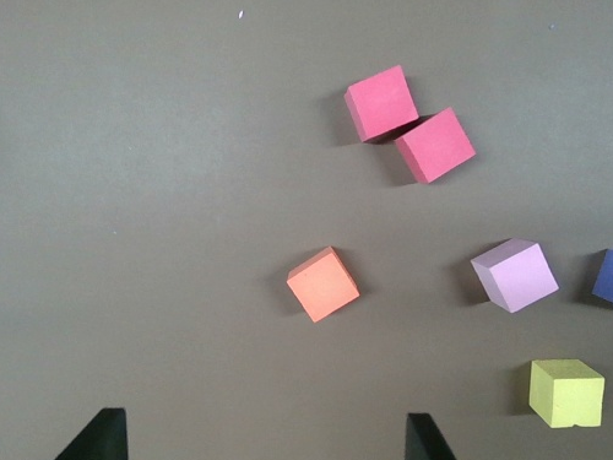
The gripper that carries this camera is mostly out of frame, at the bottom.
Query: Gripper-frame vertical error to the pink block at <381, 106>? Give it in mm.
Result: up: 194
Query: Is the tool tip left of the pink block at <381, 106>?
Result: Yes
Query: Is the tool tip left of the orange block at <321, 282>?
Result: Yes
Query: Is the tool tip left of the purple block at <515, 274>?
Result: Yes
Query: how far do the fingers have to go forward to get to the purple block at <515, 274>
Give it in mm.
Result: 370
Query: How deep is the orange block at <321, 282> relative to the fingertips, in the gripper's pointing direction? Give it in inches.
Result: 14.9
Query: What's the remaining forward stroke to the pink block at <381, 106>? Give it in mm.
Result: 364
